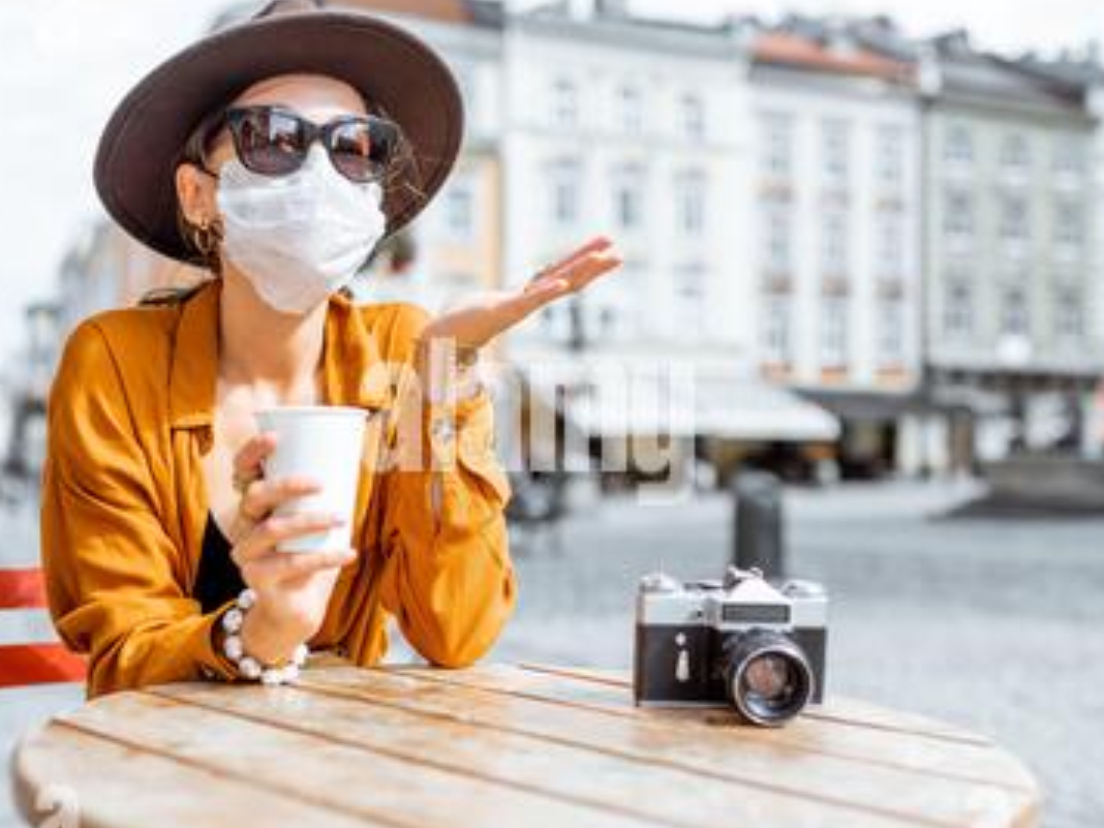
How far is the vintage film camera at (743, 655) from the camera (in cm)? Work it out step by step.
Opposite edges: (633, 645), (827, 645)
Actual span ≈ 21.7 cm
Apparent span = 827 − 633 = 194 px
Focal length ≈ 1550 px
Distance from the camera = focal length × actual span ÷ apparent span = 1550 × 21.7 ÷ 194 = 173.4 cm
